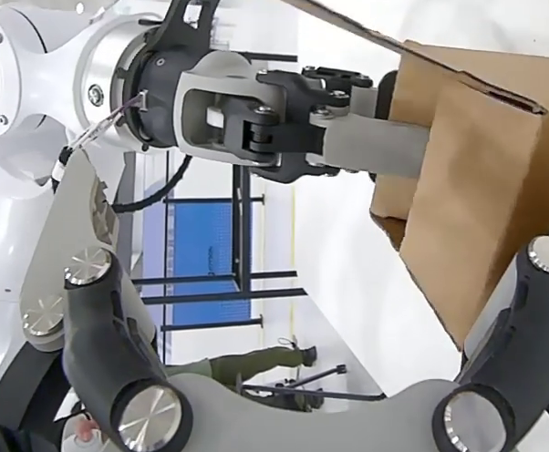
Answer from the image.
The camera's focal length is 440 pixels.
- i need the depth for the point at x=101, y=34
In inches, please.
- 8.6 inches.
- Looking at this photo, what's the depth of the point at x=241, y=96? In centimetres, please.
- 17.6 centimetres.
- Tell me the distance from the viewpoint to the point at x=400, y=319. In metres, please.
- 0.362 metres.
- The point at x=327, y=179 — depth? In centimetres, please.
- 54.3 centimetres.
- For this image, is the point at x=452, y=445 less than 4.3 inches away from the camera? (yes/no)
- Yes.
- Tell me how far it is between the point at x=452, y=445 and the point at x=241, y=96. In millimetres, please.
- 146 millimetres.
